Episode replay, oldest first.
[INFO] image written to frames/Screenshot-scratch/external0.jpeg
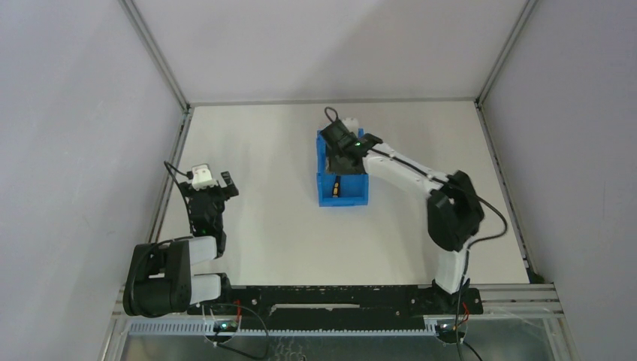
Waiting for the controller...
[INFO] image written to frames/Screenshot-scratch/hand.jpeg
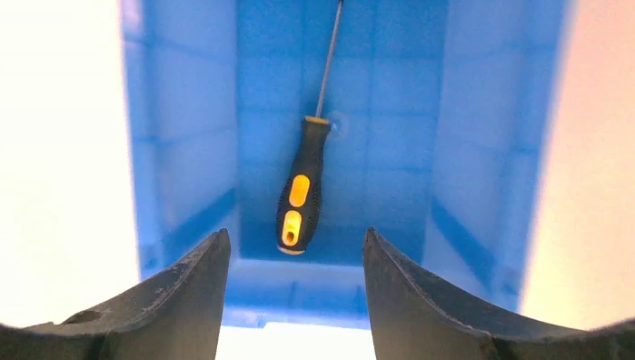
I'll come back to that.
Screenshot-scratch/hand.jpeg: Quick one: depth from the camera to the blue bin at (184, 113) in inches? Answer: 6.8 inches
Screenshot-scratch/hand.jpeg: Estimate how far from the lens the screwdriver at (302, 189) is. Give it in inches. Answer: 9.1 inches
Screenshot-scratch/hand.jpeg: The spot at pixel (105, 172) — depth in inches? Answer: 10.0 inches
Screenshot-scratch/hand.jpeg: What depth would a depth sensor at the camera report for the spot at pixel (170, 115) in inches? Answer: 6.3 inches
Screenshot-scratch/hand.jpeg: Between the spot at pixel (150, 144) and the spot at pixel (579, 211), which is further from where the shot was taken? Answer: the spot at pixel (579, 211)
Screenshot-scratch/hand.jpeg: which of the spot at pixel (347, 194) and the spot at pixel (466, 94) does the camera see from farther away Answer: the spot at pixel (347, 194)
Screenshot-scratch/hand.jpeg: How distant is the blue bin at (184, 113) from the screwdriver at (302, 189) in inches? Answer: 3.3 inches
